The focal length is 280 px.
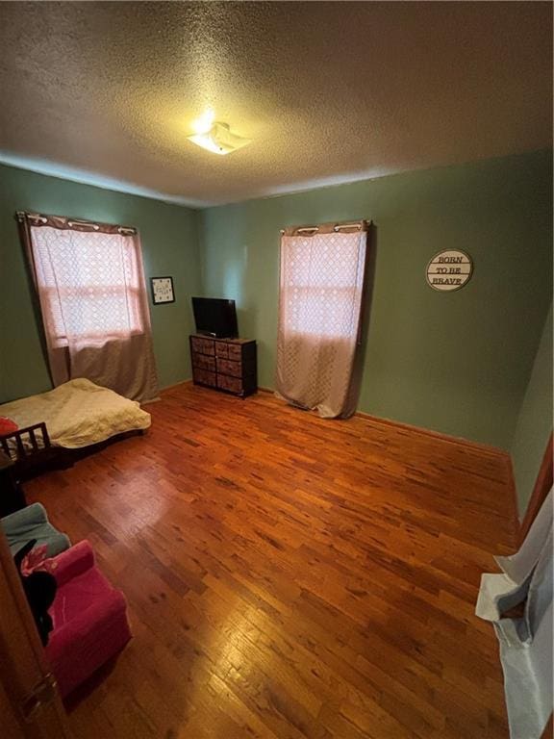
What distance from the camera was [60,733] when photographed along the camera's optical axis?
690 millimetres

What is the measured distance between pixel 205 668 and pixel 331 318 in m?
2.78

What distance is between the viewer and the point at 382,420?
3.17 m

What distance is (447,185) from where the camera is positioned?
7.75ft

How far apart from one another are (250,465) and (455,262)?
8.18 feet

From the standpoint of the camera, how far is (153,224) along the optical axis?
3.51 meters

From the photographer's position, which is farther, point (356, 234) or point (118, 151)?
point (356, 234)

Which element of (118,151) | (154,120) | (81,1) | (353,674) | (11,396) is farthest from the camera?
(11,396)

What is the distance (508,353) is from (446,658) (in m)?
2.17

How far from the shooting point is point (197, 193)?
318 centimetres

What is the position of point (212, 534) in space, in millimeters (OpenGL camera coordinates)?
(-412, -1046, -1804)

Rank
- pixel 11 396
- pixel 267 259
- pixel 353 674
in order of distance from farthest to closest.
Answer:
pixel 267 259 > pixel 11 396 > pixel 353 674

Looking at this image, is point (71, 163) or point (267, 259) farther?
point (267, 259)

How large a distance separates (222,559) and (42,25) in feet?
8.05

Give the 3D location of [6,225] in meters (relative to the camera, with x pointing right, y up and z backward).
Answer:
(-2.37, 1.26, -2.49)

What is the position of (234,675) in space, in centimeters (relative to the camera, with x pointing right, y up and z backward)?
(-18, -126, -117)

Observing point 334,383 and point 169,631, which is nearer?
point 169,631

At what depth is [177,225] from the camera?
3777mm

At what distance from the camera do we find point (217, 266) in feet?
13.0

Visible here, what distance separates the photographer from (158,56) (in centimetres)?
116

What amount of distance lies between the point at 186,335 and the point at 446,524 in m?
3.71

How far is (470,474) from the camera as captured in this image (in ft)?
7.72

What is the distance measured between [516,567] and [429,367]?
172cm
